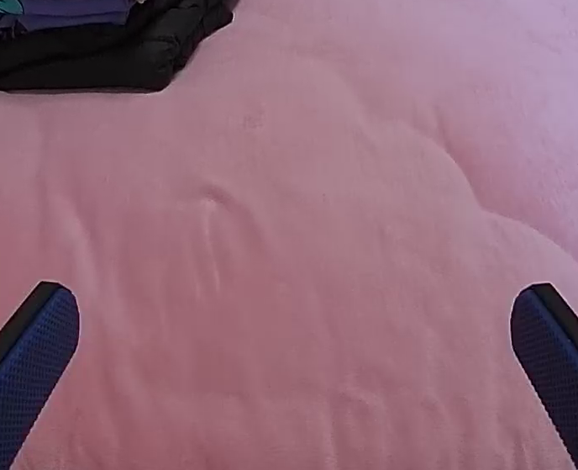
Depth of pixel x=211, y=159 from the viewer? Approximately 50.1 cm.
Depth reading at pixel x=181, y=21? Pixel x=181, y=21 sits about 56.2 cm away.
Assess if pixel x=286, y=70 is at a larger distance from the camera than pixel x=318, y=259. Yep
Looking at this photo, is pixel x=205, y=293 or pixel x=475, y=152 farther from where the picture was taken? The farther one is pixel x=475, y=152.
Say the depth of pixel x=310, y=292. Approximately 41.2 cm.
How far apart, point to point, are pixel x=211, y=159 and pixel x=181, y=21? About 19.1 cm apart.
